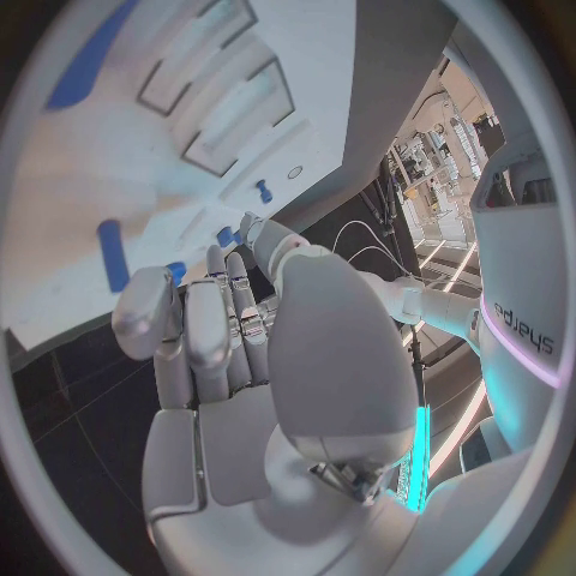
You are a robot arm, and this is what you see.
**For this image, determine the depth of the surface at (369, 126). [inches] No need to be exact.**
7 inches

**What's the depth of the surface at (390, 195) in this frame, in inches? No need to be exact.**
22 inches

**how much deeper in the frame is the surface at (324, 169) than the surface at (198, 178)
[inches] No need to be exact.**
5 inches

**How distant is the surface at (324, 169) from the surface at (351, 183), in inches? No need to be exact.**
9 inches

**Measure the surface at (297, 111) to the surface at (390, 195), straight line. [inches] No need to be exact.**
26 inches

**distance camera the surface at (351, 183)
[inches] No need to be exact.**
16 inches

